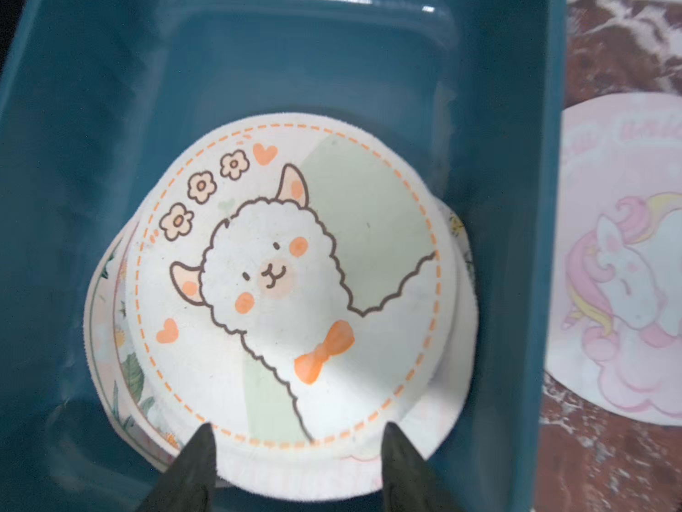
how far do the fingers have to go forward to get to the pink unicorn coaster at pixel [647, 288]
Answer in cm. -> 9.0 centimeters
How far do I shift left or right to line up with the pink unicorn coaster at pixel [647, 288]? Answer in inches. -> Right: 7.8 inches
